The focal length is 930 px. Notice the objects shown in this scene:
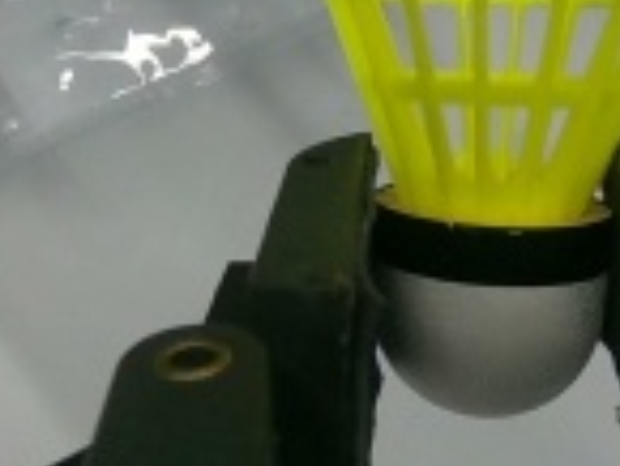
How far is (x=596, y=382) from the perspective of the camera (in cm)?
28.3

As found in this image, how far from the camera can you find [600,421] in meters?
0.277

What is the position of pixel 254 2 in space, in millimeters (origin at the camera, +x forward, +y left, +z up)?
(341, 20, 85)

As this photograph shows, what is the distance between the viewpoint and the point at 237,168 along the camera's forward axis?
0.998ft

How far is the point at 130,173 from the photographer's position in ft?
0.978

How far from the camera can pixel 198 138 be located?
30.8 cm

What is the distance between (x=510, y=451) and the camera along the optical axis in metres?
0.269

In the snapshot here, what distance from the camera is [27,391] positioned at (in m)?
0.260

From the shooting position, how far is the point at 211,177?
301 mm

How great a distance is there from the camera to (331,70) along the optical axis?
1.084 ft
